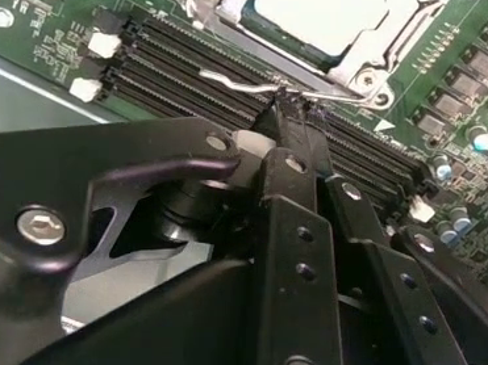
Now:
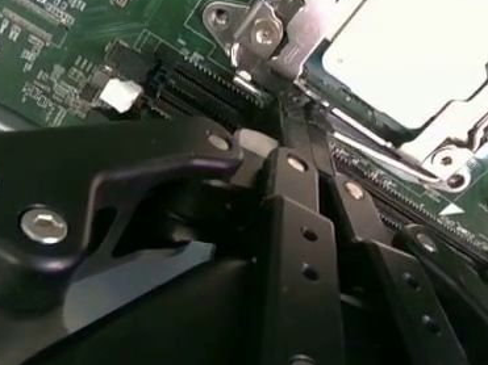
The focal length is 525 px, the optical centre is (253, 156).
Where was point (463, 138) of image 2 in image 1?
[381, 62]
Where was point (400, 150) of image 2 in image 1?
[329, 75]
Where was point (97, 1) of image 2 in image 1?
out of view
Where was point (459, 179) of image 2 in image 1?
[385, 98]
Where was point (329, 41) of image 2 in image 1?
out of view
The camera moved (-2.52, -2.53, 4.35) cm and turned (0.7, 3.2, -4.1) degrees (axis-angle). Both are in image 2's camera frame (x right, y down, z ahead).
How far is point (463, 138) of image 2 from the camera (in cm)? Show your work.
In image 1: (381, 62)
Lens distortion: small
With the camera's turn undone = (381, 62) rotated by (-0.7, -3.2, 4.1) degrees = (356, 78)
Disparity in x = 356 − 463 = -107 px
Pixels from centre = 356 − 253 = 103 px
Depth = (focal length × move right − pixels from centre × move ahead) / disparity = (525 × (-2.52) − 103 × 4.35) / (-107) = (-1323 − 448.05) / (-107) = -1771.05 / (-107) = 16.6 cm
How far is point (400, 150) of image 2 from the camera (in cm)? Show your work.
In image 1: (329, 75)
Lens distortion: small
With the camera's turn undone = (329, 75) rotated by (-0.7, -3.2, 4.1) degrees = (304, 87)
Disparity in x = 304 − 400 = -96 px
Pixels from centre = 304 − 253 = 51 px
Depth = (focal length × move right − pixels from centre × move ahead) / disparity = (525 × (-2.52) − 51 × 4.35) / (-96) = (-1323 − 221.85) / (-96) = -1544.85 / (-96) = 16.1 cm
